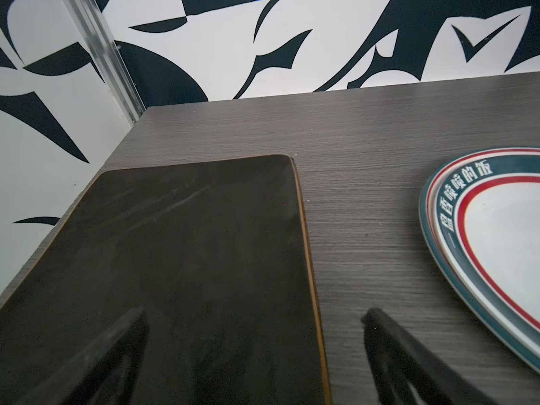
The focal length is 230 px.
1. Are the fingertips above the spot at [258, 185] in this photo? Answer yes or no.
no
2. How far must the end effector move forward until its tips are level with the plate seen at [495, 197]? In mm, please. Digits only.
103
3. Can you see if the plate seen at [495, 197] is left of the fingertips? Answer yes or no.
no
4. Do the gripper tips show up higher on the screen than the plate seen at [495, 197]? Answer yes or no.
no
